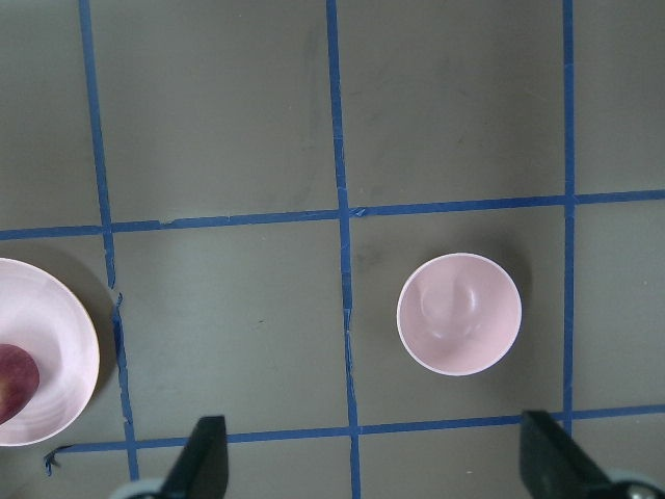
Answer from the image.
Work out how far pixel (269,253) is from the camera's viewpoint.
A) 50.0 centimeters B) 96.5 centimeters
=> A
I want to know how far pixel (445,347) is from the camera.
A) 23.5 centimeters B) 50.2 centimeters
=> B
Please compute the straight-line distance between pixel (445,347) and pixel (377,254).
A) 82.7 centimeters B) 12.0 centimeters C) 43.4 centimeters D) 22.8 centimeters
=> B
What's the depth to pixel (609,324)?
A) 51.9 centimeters B) 26.9 centimeters
=> A
How far does the camera sit from pixel (142,117)?
A) 48.1 centimeters B) 22.0 centimeters
=> A
Can you measure pixel (269,253) to pixel (14,325)?
A) 61.7 centimeters B) 18.5 centimeters C) 41.3 centimeters D) 27.6 centimeters
=> D
Estimate how far from the lens pixel (14,325) is.
A) 49.9 centimeters B) 23.1 centimeters
=> A
how far is it pixel (367,173) to pixel (142,117)
A) 23.1 centimeters B) 38.8 centimeters C) 109.1 centimeters D) 65.0 centimeters
=> A
